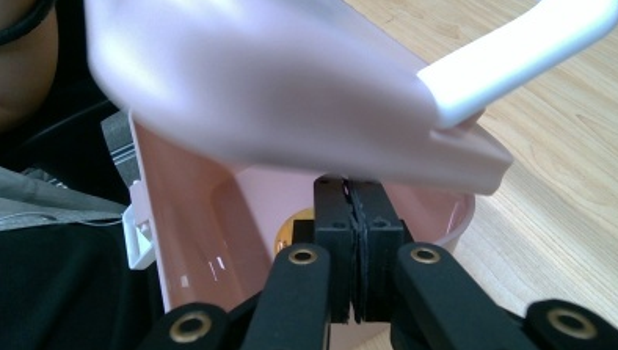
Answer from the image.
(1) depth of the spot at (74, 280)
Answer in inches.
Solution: Estimated at 11.2 in.
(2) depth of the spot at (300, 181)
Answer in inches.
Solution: Estimated at 13.6 in.
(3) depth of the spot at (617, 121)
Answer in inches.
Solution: Estimated at 12.3 in.
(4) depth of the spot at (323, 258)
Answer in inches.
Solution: Estimated at 2.8 in.
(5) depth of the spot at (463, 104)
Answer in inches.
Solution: Estimated at 3.3 in.
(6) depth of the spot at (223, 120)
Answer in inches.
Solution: Estimated at 2.9 in.
